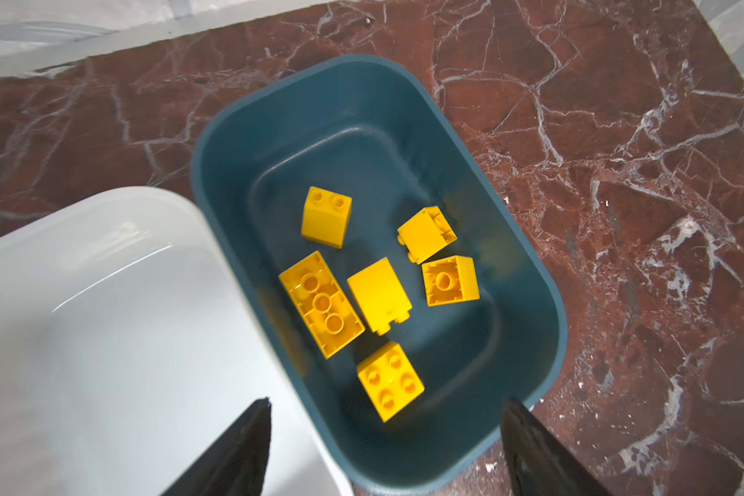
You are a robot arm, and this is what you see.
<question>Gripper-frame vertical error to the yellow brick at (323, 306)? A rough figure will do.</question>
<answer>down: 4 cm</answer>
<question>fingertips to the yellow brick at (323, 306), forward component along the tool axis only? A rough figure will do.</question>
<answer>roughly 11 cm</answer>
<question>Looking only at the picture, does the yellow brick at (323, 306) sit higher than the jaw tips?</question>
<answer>yes</answer>
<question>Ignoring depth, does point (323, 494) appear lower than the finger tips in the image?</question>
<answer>yes</answer>
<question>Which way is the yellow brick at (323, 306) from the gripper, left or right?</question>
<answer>left</answer>
